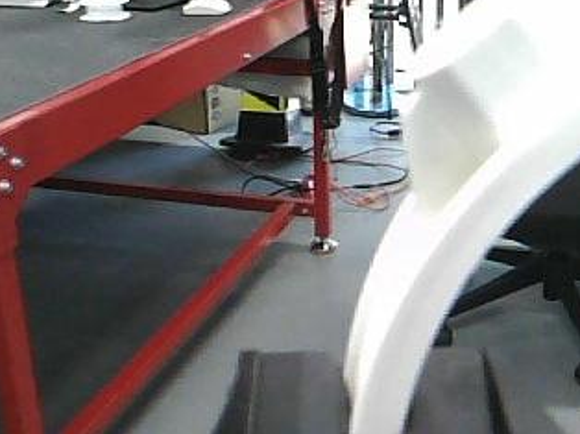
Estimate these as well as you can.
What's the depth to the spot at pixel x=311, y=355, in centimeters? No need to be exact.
It's roughly 11 centimeters from the lens.
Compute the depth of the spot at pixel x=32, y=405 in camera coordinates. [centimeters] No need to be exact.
Around 138 centimeters.
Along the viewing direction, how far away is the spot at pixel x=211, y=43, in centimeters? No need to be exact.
It's roughly 179 centimeters from the lens.
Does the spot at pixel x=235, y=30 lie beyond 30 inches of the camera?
yes
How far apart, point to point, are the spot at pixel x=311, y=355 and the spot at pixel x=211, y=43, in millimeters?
~1729 millimeters
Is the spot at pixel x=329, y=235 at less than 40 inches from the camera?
no
